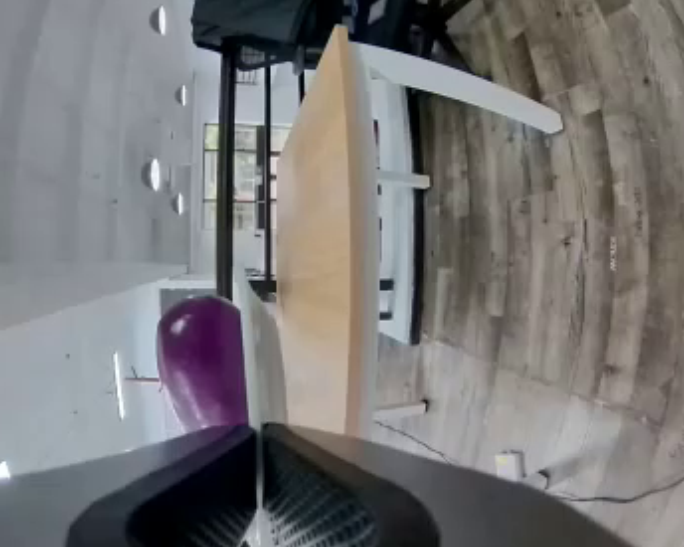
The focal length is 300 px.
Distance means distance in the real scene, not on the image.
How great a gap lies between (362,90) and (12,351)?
13.373 feet

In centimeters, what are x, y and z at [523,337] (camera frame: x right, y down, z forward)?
(57.2, 18.9, 91.1)

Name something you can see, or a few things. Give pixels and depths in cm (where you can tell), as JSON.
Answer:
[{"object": "plate", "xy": [257, 353]}, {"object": "eggplant", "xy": [203, 361]}, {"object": "table", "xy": [323, 233], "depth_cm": 61.8}]

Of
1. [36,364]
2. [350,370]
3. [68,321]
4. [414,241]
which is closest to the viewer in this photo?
[350,370]

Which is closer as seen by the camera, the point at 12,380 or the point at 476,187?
the point at 476,187

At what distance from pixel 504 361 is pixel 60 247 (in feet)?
16.153

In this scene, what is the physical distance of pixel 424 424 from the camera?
1323mm

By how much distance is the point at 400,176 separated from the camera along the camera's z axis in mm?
1298

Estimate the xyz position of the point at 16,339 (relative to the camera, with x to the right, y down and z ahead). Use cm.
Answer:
(-359.2, 76.0, 208.3)

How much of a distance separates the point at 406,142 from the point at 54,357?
479.1 cm

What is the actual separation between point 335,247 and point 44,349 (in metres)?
4.434

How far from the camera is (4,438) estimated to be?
5.343ft

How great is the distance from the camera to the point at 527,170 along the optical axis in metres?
0.897

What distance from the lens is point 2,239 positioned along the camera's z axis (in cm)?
187.8

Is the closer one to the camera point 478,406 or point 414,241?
point 478,406

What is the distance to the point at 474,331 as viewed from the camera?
3.665ft

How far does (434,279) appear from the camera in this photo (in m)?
1.346

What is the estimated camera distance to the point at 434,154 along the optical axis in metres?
1.321
